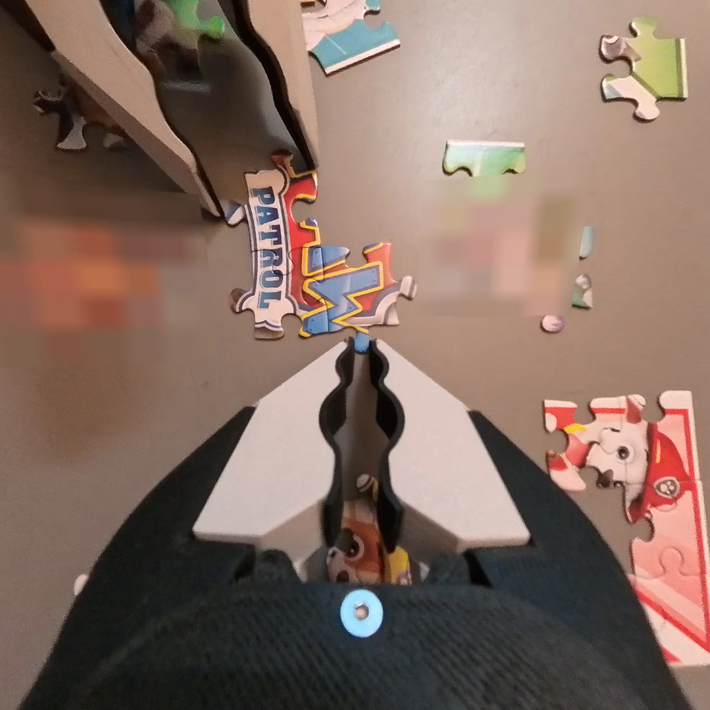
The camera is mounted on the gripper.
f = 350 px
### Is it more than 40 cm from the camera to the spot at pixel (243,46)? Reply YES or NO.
NO

